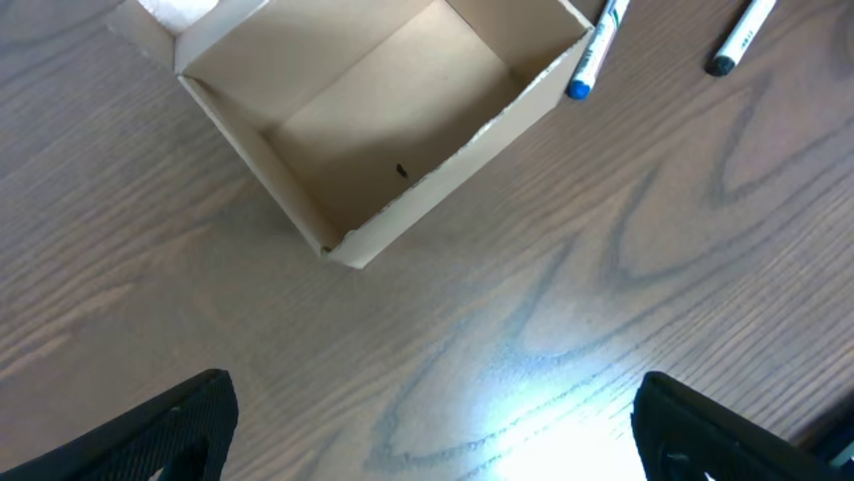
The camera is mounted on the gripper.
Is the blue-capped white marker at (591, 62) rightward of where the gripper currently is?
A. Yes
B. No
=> A
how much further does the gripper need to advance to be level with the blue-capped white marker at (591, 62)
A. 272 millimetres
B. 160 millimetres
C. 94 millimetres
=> A
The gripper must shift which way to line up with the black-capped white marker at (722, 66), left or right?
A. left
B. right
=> B
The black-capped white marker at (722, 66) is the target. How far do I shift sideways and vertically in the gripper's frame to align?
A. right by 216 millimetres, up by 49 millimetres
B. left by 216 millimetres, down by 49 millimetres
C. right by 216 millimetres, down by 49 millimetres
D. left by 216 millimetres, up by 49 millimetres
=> A
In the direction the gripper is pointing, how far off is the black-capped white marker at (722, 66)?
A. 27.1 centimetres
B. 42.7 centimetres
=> A
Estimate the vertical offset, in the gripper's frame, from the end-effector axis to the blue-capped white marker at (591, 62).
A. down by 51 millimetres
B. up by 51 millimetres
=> B
